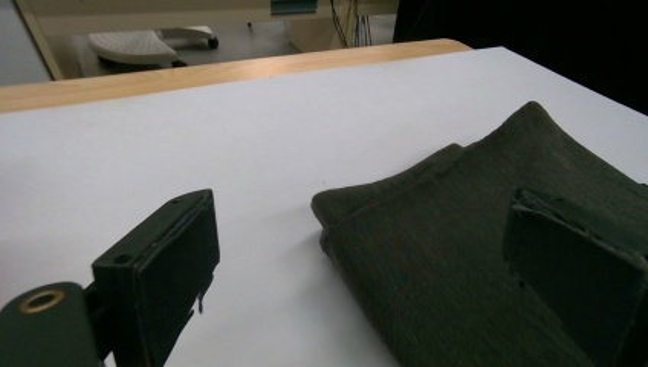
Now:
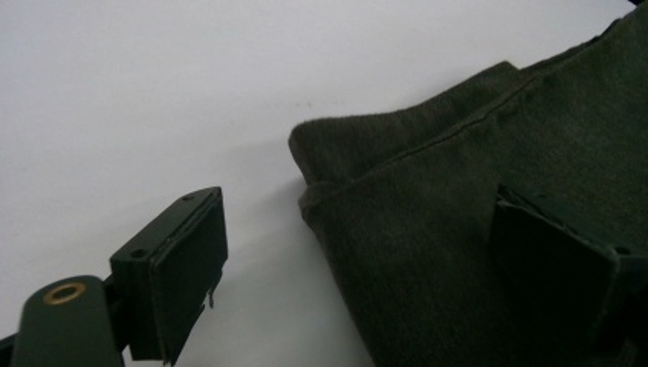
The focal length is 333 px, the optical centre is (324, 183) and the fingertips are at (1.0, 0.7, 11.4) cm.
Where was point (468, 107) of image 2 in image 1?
[419, 173]
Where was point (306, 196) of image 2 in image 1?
[322, 234]
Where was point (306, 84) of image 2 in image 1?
[320, 169]
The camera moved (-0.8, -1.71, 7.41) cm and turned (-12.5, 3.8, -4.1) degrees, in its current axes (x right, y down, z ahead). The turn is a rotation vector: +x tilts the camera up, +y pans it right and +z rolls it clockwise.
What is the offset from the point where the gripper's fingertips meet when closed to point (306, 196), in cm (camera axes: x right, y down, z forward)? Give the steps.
Same point in image 1: (322, 234)
Lens distortion: small
Corrected for the turn = (322, 234) rotated by (12.5, -3.8, 4.1) degrees = (299, 160)
Shift in y = 160 - 196 = -36 px
Pixels from centre = 160 - 183 = -23 px
Depth = (focal length * move down - pixels from centre * move ahead) / shift = (333 * (-1.71) - (-23) * 7.41) / (-36) = (-569.43 - (-170.43)) / (-36) = -399 / (-36) = 11.1 cm
Right of the camera = (x - centre x) * depth / focal length = (306 - 324) * 11.1 / 333 = -0.6 cm
Down from the camera = (y - centre y) * depth / focal length = (196 - 183) * 11.1 / 333 = 0.4 cm
From the fingertips = (right, down, depth) - fingertips = (-0.6, 0.4, 11.1) - (1.0, 0.7, 11.4) = (-1.6, -0.3, -0.3) cm
If I closed now, would that point be between the fingertips? yes
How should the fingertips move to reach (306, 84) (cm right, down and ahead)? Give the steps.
Same point in image 1: (320, 169)
Lens distortion: small
Corrected for the turn = (320, 169) rotated by (12.5, -3.8, 4.1) degrees = (301, 93)
Shift in y = 93 - 84 = 9 px, too small to triangulate
Estimated depth ~ 17.7 cm
Right of the camera = (x - centre x) * depth / focal length = (306 - 324) * 17.7 / 333 = -1.0 cm
Down from the camera = (y - centre y) * depth / focal length = (84 - 183) * 17.7 / 333 = -5.3 cm
From the fingertips = (right, down, depth) - fingertips = (-1.0, -5.3, 17.7) - (1.0, 0.7, 11.4) = (-2.0, -6.0, 6.3) cm
If I closed now, would that point be between the fingertips? no
